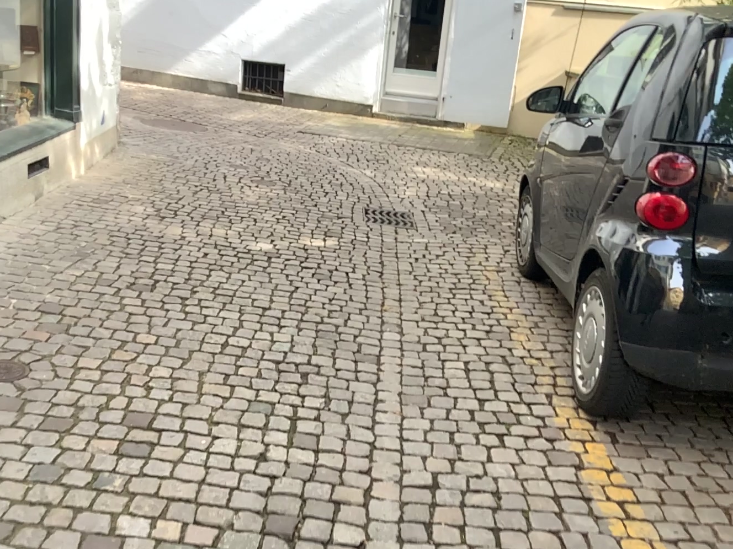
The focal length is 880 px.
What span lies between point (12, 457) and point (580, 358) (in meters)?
2.09

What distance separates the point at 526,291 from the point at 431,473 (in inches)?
87.1

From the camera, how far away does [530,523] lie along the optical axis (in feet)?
8.62

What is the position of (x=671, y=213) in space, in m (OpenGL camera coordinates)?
(1.01, 0.20, -2.98)

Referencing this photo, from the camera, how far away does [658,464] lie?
120 inches

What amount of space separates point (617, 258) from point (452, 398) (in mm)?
827

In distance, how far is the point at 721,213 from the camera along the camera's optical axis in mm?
2971

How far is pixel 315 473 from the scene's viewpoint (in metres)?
2.78

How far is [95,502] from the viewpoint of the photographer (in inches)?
95.9

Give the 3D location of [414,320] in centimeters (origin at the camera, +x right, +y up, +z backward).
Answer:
(24, -23, -434)

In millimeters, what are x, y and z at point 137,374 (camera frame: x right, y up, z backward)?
(-868, -379, -3291)

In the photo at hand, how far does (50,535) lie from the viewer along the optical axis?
226 centimetres

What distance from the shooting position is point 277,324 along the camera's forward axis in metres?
4.04

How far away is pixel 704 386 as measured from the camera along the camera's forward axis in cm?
304

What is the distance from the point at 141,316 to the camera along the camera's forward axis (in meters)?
3.88
